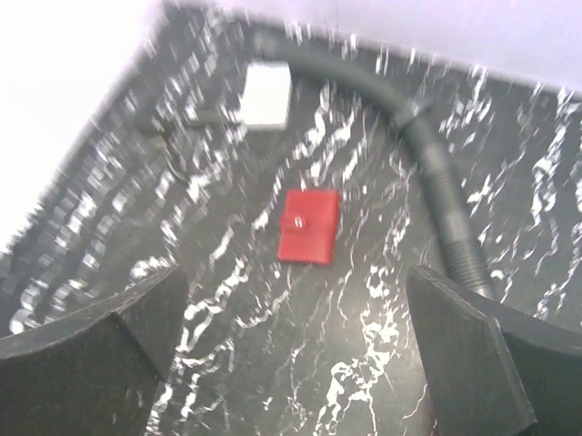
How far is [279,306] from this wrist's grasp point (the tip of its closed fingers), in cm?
39.1

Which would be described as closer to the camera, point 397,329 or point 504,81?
point 397,329

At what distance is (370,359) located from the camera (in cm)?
48.2

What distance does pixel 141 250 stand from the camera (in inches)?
23.55

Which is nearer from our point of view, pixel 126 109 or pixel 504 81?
pixel 504 81

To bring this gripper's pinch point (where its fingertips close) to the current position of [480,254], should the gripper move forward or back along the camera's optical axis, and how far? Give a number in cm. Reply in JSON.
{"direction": "forward", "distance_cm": 31.5}

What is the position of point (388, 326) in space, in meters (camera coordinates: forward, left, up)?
(0.491, -0.123, -0.137)

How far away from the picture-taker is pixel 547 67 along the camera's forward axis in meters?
0.544

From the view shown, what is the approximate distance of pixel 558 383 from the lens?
6.1 cm

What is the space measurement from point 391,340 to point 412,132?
0.924 ft

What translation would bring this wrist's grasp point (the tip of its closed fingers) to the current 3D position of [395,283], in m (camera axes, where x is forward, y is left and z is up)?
(0.360, -0.133, -0.065)

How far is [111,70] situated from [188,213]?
15.41 inches

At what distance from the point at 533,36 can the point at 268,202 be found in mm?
426

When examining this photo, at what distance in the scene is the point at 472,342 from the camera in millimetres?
91

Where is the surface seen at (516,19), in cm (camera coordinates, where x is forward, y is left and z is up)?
(50.8, -29.6, 26.1)

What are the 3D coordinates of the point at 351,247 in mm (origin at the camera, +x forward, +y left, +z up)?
(538, -83, -41)

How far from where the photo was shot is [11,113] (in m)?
0.652

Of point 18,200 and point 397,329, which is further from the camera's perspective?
point 18,200

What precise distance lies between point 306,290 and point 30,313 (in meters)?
0.419

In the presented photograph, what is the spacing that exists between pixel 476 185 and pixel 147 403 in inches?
20.76

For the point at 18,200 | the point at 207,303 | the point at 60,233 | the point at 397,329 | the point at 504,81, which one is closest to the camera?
the point at 397,329

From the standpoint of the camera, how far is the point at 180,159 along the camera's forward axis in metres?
0.647

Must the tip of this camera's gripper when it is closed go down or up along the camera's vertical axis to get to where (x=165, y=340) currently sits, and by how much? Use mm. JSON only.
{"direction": "down", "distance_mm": 18}

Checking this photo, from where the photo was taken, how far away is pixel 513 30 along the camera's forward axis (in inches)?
20.56

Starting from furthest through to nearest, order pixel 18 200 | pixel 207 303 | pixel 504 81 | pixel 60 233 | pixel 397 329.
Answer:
pixel 18 200 > pixel 60 233 > pixel 504 81 > pixel 207 303 > pixel 397 329

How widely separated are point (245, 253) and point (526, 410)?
1.664 ft

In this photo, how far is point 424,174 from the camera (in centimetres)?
52.7
